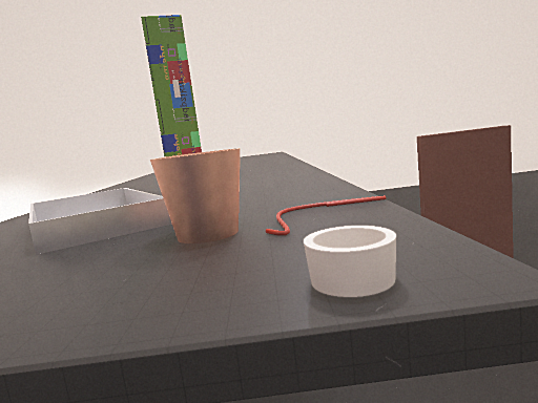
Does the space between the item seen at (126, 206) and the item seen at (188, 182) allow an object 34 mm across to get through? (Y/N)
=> Y
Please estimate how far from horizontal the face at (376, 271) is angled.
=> 85°
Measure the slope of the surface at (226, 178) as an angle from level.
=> 81°
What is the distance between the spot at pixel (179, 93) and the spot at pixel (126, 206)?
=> 144 mm
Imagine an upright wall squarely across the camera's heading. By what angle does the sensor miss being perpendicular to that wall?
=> 81°
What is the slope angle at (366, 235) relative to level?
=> 87°
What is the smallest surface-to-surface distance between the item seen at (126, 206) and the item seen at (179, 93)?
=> 10 mm
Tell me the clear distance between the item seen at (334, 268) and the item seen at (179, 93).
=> 262 mm
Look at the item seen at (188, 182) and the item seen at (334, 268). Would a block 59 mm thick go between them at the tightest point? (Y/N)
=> Y
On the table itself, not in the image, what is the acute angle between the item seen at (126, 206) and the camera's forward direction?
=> 31°
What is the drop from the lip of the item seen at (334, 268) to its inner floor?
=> 21 mm
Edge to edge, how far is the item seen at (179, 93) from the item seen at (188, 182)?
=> 70 mm
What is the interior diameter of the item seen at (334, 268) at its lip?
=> 40 mm
